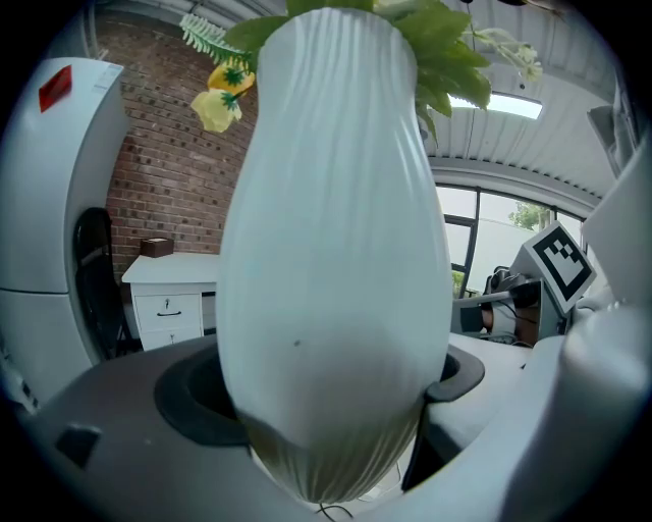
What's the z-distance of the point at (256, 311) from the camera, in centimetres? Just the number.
5.6
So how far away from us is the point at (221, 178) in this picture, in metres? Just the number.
0.996
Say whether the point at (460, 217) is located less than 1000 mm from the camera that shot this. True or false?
false
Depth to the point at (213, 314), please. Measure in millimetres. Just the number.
1100
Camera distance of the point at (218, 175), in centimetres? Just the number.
96.9
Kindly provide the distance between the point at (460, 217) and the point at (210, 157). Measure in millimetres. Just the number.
3522
